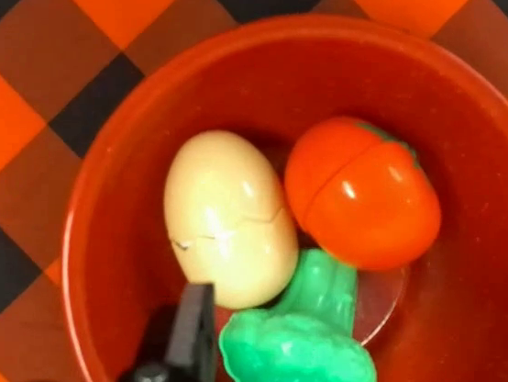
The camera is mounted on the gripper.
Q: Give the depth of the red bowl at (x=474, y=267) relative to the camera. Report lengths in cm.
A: The camera is 24.6cm from the red bowl at (x=474, y=267).
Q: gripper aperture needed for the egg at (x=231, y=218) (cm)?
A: Around 4.2cm across.
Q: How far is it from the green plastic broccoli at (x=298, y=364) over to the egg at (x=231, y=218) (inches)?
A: Estimated: 2.1in.
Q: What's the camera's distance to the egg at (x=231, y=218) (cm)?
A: Around 22.7cm.
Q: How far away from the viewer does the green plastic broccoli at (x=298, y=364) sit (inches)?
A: Depth: 8.4in.
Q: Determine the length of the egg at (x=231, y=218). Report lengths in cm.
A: Looks like 6.4cm.
